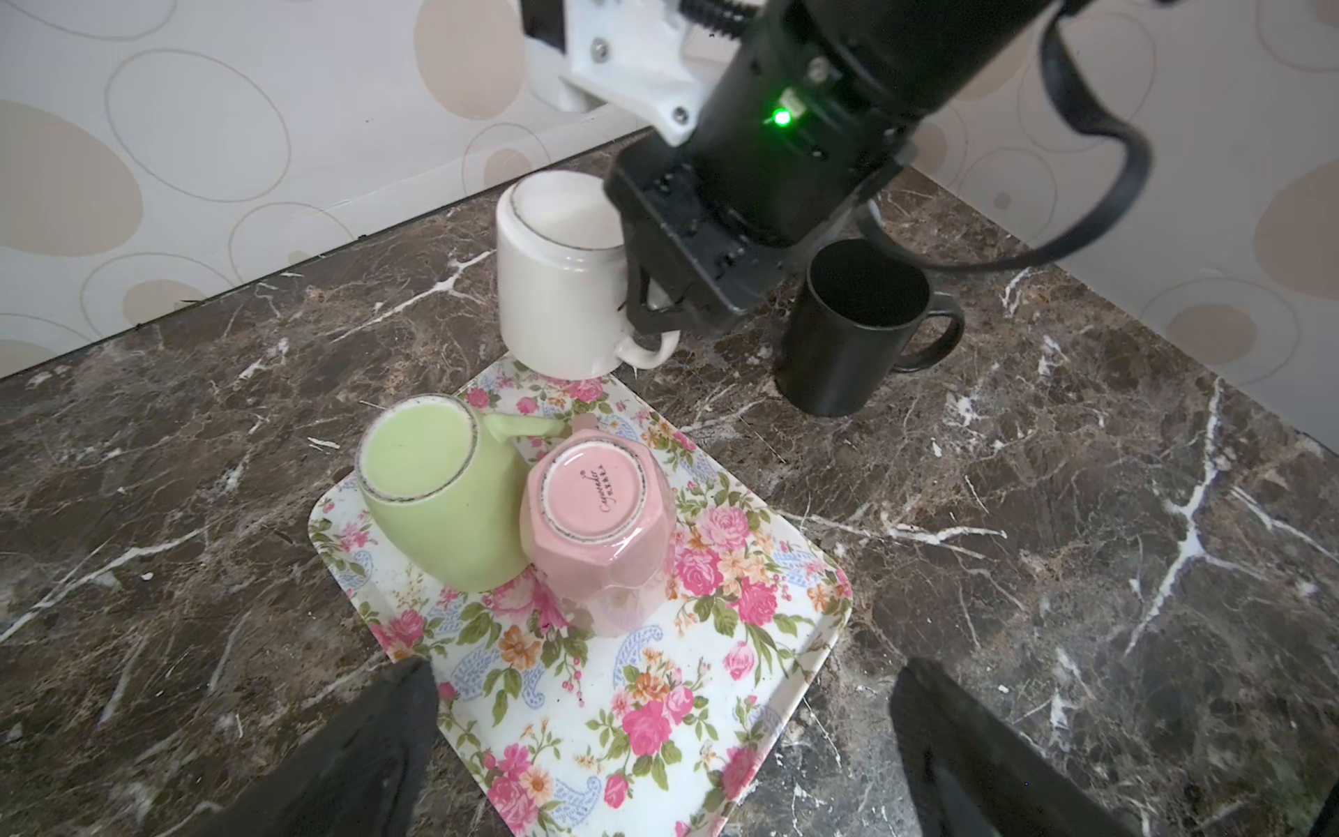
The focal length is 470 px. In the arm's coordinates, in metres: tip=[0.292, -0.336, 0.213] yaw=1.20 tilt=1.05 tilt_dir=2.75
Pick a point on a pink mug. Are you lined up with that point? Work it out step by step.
Pink mug: at (597, 507)
Spot straight below the gripper: (653, 720)
Gap right in the image ~ -0.027 m
Gap up in the image ~ 0.072 m
Image right, in the arm's axes = (cos(yaw), sin(yaw)) = (cos(1.20), sin(1.20)) = (0.362, 0.932)
Image up, in the arm's axes = (-sin(yaw), cos(yaw)) = (-0.932, 0.362)
Move = gap right * image right + gap up * image up = -0.027 * (0.362, 0.932) + 0.072 * (-0.932, 0.362) = (-0.077, 0.001) m
Goal = tip + move = (0.292, -0.336) + (-0.077, 0.001) = (0.215, -0.335) m
Distance to move = sqrt((-0.077)**2 + 0.001**2) = 0.077 m
Lined up (within 0.02 m)? 0.077 >= 0.02, so no
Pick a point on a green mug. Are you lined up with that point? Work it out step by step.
Green mug: at (443, 469)
Spot straight below the gripper: (653, 720)
Gap right in the image ~ -0.101 m
Gap up in the image ~ 0.091 m
Image right, in the arm's axes = (cos(yaw), sin(yaw)) = (cos(1.20), sin(1.20)) = (0.362, 0.932)
Image up, in the arm's axes = (-sin(yaw), cos(yaw)) = (-0.932, 0.362)
Move = gap right * image right + gap up * image up = -0.101 * (0.362, 0.932) + 0.091 * (-0.932, 0.362) = (-0.121, -0.061) m
Goal = tip + move = (0.292, -0.336) + (-0.121, -0.061) = (0.171, -0.397) m
Distance to move = sqrt((-0.121)**2 + (-0.061)**2) = 0.136 m
Lined up (within 0.02 m)? 0.136 >= 0.02, so no
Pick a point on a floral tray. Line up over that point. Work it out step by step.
Floral tray: at (607, 736)
Spot straight below the gripper: (653, 720)
Gap right in the image ~ -0.026 m
Gap up in the image ~ -0.007 m
Image right, in the arm's axes = (cos(yaw), sin(yaw)) = (cos(1.20), sin(1.20)) = (0.362, 0.932)
Image up, in the arm's axes = (-sin(yaw), cos(yaw)) = (-0.932, 0.362)
Move = gap right * image right + gap up * image up = -0.026 * (0.362, 0.932) + (-0.007) * (-0.932, 0.362) = (-0.003, -0.027) m
Goal = tip + move = (0.292, -0.336) + (-0.003, -0.027) = (0.289, -0.363) m
Distance to move = sqrt((-0.003)**2 + (-0.027)**2) = 0.027 m
Lined up before moving (within 0.02 m)? 0.027 >= 0.02, so no
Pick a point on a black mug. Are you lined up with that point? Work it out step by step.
Black mug: at (867, 300)
Spot straight below the gripper: (653, 720)
Gap right in the image ~ 0.152 m
Gap up in the image ~ 0.244 m
Image right, in the arm's axes = (cos(yaw), sin(yaw)) = (cos(1.20), sin(1.20)) = (0.362, 0.932)
Image up, in the arm's axes = (-sin(yaw), cos(yaw)) = (-0.932, 0.362)
Move = gap right * image right + gap up * image up = 0.152 * (0.362, 0.932) + 0.244 * (-0.932, 0.362) = (-0.172, 0.230) m
Goal = tip + move = (0.292, -0.336) + (-0.172, 0.230) = (0.120, -0.106) m
Distance to move = sqrt((-0.172)**2 + 0.230**2) = 0.287 m
Lined up (within 0.02 m)? 0.287 >= 0.02, so no
